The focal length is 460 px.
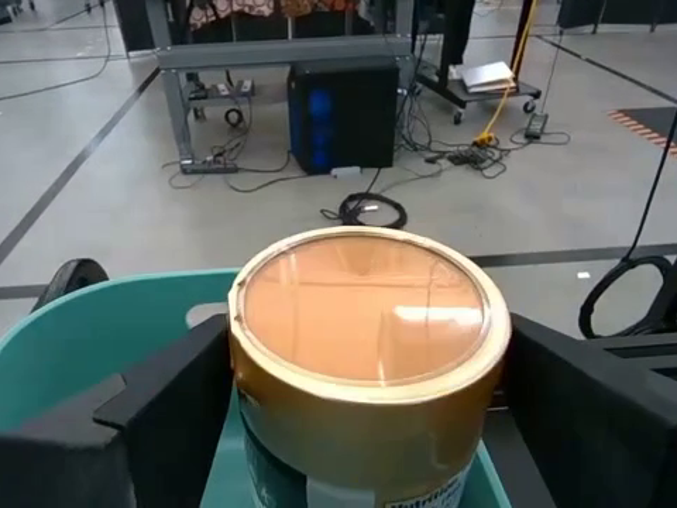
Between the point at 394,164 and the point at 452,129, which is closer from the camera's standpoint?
the point at 394,164

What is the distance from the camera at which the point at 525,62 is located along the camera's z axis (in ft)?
11.25

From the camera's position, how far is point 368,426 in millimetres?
80

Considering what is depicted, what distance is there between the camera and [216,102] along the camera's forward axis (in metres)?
2.45

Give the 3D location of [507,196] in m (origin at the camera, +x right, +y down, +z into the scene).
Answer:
(0.742, -0.252, 2.058)

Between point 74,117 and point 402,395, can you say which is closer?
point 402,395

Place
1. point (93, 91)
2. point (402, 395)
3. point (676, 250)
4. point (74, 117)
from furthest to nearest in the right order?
point (93, 91)
point (74, 117)
point (676, 250)
point (402, 395)

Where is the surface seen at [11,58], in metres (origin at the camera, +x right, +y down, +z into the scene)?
(-2.831, -1.694, 3.806)

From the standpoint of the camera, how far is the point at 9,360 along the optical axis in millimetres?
127

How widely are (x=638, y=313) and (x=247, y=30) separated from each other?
7.275 feet

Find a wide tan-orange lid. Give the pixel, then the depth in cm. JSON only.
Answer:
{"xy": [358, 305], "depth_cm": 9.9}

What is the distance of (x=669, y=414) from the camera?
62 mm

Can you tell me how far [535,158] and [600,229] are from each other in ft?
2.11

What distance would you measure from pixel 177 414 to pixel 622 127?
3.16 metres

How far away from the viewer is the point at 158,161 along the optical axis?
2.42 meters

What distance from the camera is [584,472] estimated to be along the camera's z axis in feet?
0.25

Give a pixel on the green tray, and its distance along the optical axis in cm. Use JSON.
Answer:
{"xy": [47, 352], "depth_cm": 13.8}

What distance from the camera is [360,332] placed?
0.303 ft

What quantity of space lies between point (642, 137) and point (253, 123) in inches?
87.01
